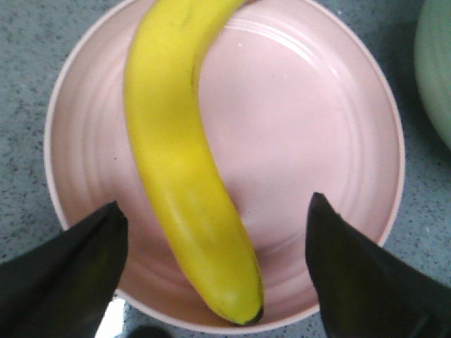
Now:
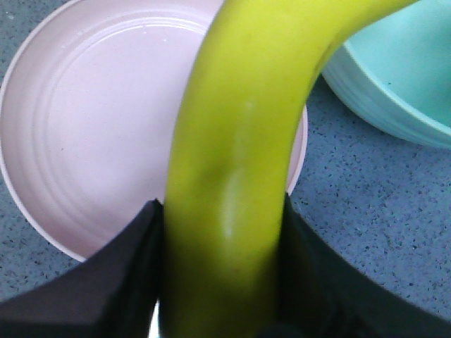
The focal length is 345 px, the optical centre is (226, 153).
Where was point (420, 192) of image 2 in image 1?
out of view
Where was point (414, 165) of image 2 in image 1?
out of view
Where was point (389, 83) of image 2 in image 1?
out of view
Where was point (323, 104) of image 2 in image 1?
[410, 140]
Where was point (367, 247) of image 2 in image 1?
hidden
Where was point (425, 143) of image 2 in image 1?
out of view
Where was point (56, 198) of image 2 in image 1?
hidden
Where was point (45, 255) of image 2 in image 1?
hidden
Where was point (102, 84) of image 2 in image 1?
hidden
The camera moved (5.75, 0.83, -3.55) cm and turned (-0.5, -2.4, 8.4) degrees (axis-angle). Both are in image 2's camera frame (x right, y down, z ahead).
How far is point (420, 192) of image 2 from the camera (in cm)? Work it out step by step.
Match in image 1: out of view, so can't triangulate
Estimated depth ~ 26.2 cm
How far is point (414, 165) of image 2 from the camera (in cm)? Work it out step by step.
Match in image 1: out of view, so can't triangulate
Estimated depth ~ 26.6 cm
